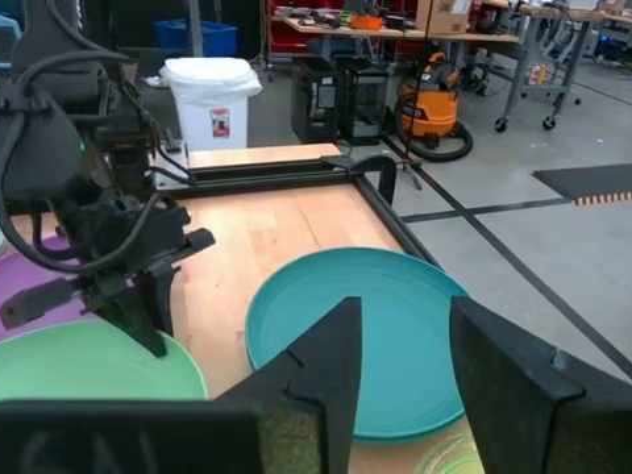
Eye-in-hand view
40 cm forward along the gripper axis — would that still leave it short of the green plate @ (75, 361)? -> no
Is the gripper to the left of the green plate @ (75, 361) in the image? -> no
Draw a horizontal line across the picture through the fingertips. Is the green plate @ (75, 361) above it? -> No.
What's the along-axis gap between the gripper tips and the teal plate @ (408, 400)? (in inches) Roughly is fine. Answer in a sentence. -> The gripper's remaining advance to be level with the teal plate @ (408, 400) is 9 in.
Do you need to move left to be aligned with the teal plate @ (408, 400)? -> no
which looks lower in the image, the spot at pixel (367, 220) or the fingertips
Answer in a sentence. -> The fingertips are lower in the image.
